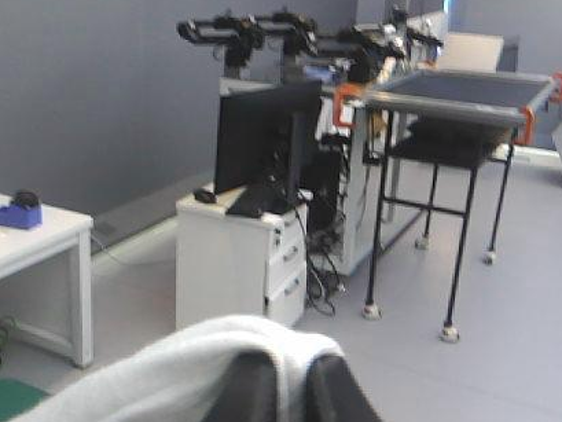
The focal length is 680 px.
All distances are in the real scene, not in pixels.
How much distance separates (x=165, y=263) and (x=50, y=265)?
106.7 centimetres

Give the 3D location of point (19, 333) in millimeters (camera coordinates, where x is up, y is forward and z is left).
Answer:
(-511, 2845, 1089)

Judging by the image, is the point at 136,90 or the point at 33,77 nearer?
the point at 33,77

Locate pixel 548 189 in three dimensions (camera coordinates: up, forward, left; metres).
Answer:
(0.167, 5.209, -2.047)

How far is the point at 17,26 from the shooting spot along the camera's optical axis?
278.7 cm

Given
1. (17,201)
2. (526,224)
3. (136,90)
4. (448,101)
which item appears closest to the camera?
(17,201)

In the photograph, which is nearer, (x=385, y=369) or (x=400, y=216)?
(x=385, y=369)

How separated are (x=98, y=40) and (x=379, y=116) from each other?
1.39m

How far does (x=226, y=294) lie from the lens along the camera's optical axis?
8.964 ft

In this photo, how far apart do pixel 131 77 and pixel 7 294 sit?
4.294ft

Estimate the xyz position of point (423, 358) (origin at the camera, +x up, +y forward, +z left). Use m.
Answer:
(-0.631, 2.904, -0.613)

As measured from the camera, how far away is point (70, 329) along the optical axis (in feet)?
8.77

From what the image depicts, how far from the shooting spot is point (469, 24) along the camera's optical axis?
5541 mm

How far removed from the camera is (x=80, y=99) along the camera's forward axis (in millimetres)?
3236

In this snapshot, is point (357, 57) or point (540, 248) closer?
point (357, 57)

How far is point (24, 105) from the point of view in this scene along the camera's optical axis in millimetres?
2926

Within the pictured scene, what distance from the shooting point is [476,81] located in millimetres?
3405

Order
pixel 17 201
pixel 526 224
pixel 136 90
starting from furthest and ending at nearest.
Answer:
pixel 526 224, pixel 136 90, pixel 17 201

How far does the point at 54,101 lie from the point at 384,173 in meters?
1.57

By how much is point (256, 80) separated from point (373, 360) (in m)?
1.39

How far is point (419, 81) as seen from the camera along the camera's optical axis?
3.31m

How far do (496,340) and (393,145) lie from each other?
3.380 feet

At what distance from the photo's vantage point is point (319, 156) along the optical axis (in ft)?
10.16
